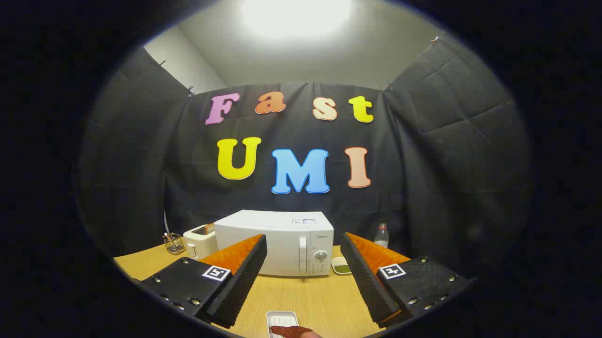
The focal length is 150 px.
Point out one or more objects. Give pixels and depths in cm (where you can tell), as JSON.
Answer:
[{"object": "clear plastic bottle", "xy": [381, 235]}, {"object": "wooden table", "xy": [306, 295]}, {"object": "cream toaster", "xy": [200, 241], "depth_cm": 41.4}, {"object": "small wire holder", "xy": [174, 242]}, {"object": "small white dish", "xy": [342, 267], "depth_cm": 48.4}, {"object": "white tray", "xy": [281, 322]}]

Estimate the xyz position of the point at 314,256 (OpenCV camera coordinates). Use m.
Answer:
(0.028, 0.290, 0.416)

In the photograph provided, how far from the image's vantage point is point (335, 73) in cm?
183.7

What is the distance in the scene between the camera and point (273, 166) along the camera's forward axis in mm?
919

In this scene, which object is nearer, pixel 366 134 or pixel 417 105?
pixel 417 105

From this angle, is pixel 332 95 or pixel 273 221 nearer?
pixel 273 221

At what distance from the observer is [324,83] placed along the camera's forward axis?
3.504ft

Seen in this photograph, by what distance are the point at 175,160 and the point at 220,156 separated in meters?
0.396

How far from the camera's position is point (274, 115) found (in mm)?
985

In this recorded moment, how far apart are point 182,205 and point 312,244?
3.100ft

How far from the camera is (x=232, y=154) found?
0.913m

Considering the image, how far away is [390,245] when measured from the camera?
779 millimetres

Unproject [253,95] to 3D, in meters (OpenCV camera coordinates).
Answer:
(-0.412, -0.728, 1.016)

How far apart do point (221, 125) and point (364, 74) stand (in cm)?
220.0

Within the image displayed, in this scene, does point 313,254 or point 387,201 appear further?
point 387,201

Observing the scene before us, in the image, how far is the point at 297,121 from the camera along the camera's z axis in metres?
0.977

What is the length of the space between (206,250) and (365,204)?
87.7 cm

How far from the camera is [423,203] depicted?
0.644 metres
